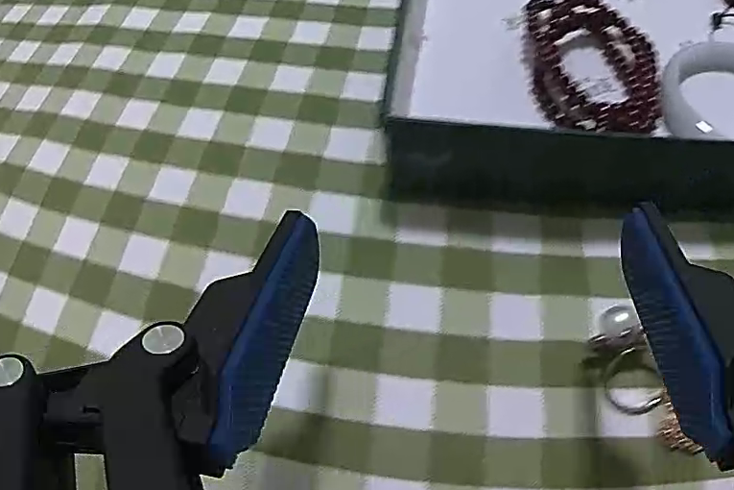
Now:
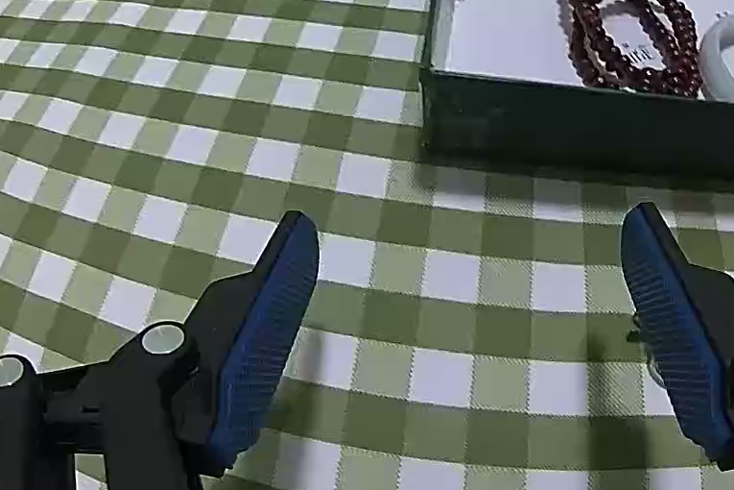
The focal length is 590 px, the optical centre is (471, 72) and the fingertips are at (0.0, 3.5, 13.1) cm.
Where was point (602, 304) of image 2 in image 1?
[559, 332]
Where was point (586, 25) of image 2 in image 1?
[547, 61]
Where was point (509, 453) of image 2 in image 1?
[469, 473]
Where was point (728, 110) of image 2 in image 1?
[683, 143]
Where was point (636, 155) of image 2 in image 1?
[592, 189]
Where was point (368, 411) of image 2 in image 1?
[337, 434]
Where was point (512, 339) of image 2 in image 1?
[473, 366]
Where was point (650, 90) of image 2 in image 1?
[607, 125]
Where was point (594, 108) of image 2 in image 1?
[551, 146]
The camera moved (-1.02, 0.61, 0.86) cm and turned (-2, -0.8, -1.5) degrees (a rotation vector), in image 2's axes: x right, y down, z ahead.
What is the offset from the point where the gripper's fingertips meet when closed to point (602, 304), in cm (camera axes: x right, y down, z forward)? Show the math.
In image 1: (559, 332)
Lens distortion: too large to triangulate
Depth by eye ≈ 14.7 cm
Right of the camera ≈ 3.5 cm
Down from the camera ≈ 6.2 cm
Offset = (right, down, depth) - fingertips = (3.5, 6.2, 14.7) - (0.0, 3.5, 13.1) = (3.5, 2.7, 1.6) cm
If I closed now, would that point be between the fingertips? no
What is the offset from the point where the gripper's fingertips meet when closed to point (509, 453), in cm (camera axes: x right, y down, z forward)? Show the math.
In image 1: (469, 473)
Lens distortion: too large to triangulate
Depth by eye ≈ 11.6 cm
Right of the camera ≈ 0.9 cm
Down from the camera ≈ 8.8 cm
Offset = (right, down, depth) - fingertips = (0.9, 8.8, 11.6) - (0.0, 3.5, 13.1) = (0.9, 5.3, -1.5) cm
If I closed now, would that point be between the fingertips? no
